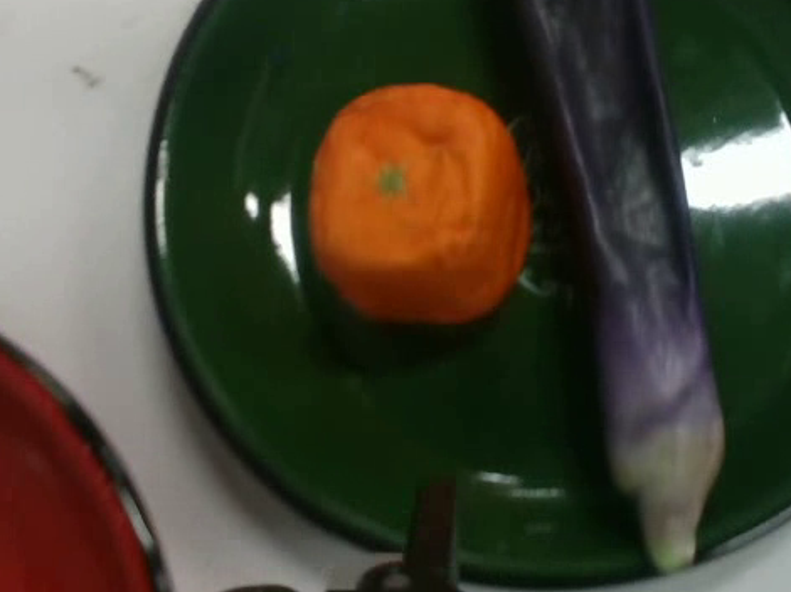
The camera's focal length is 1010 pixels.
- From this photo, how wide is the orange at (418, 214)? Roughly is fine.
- 0.06 m.
